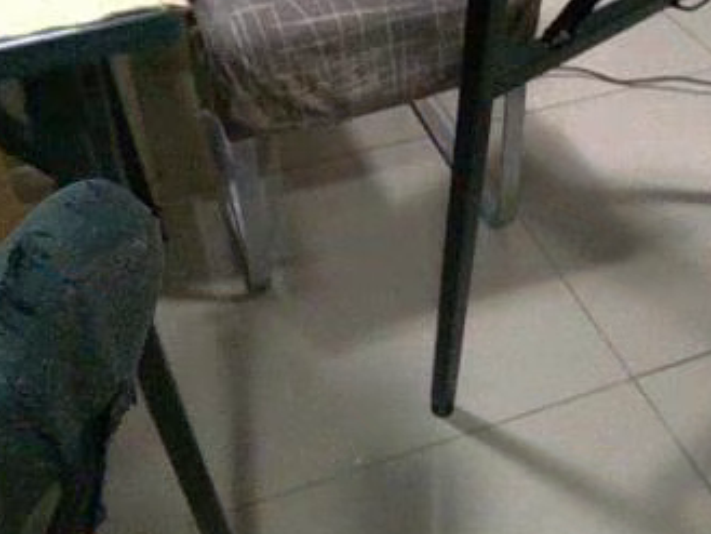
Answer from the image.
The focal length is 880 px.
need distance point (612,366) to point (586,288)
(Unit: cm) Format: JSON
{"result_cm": 12.5}
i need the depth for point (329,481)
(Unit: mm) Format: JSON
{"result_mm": 985}
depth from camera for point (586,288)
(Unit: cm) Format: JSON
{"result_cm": 115.0}
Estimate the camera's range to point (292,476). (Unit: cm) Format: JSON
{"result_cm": 98.8}
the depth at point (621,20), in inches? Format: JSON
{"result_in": 30.1}
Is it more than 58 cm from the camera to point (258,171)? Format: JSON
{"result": true}
